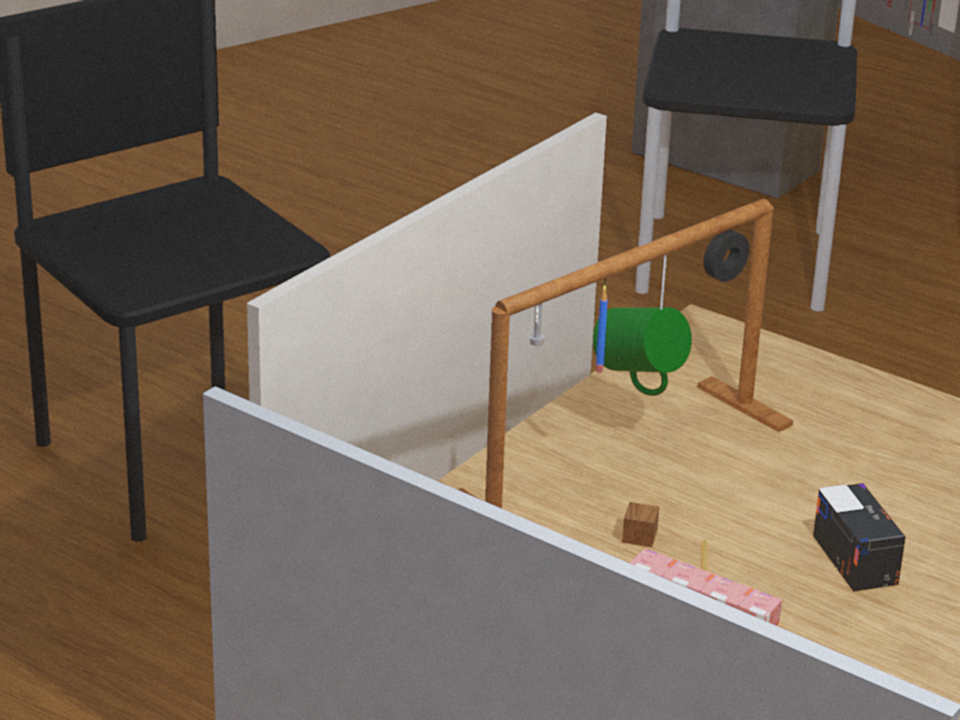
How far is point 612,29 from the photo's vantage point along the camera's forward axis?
20.137 ft

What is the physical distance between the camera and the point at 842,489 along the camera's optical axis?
2825 mm

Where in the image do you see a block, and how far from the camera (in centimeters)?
(640,524), 281.6 centimeters

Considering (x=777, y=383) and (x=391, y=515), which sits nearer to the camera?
(x=391, y=515)

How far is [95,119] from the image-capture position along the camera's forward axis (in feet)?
12.861

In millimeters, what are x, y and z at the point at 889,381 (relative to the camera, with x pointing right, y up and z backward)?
(603, -32, -3225)

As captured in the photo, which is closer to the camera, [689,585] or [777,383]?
[689,585]

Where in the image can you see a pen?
[601, 332]

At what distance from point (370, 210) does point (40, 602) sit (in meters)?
1.637

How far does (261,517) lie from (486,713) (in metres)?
0.347

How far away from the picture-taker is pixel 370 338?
3048mm

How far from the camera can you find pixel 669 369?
2.938 m

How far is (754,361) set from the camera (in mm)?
3099

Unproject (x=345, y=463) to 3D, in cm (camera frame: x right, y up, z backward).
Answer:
(-14.7, -11.3, -238.9)

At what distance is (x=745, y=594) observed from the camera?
268.4cm

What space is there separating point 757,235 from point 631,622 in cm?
92.3

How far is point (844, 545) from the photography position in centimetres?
276.7

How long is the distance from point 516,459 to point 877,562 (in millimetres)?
532

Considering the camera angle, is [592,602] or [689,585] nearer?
[592,602]
